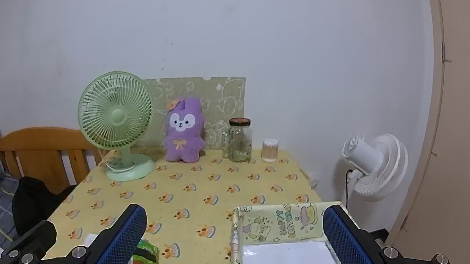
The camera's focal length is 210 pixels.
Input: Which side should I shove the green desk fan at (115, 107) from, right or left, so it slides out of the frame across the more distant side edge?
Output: Left
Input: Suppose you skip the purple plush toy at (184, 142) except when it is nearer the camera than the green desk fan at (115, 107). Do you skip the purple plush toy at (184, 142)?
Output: Yes
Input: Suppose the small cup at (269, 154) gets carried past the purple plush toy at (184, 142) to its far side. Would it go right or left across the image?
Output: Left
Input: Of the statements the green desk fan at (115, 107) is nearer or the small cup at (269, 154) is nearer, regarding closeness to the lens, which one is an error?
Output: The small cup is nearer
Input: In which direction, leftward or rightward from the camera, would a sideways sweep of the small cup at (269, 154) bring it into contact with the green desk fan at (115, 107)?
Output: Leftward
